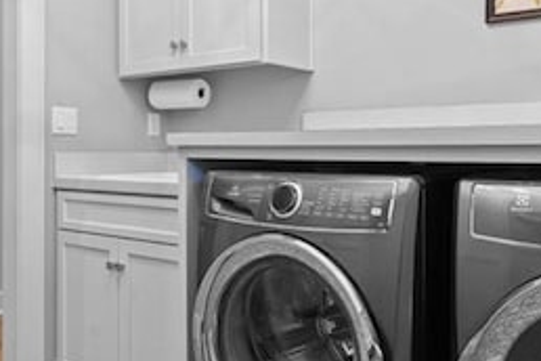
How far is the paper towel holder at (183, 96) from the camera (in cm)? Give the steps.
Opposite edges: (146, 96), (211, 93)
Physical size ≈ 28.2 cm
Apparent size = √((211 − 146)² + (96 − 93)²) = 65 px
Focal length ≈ 590 px
Distance from the camera = focal length × physical size / apparent size = 590 × 28.2 / 65 = 256.0 cm
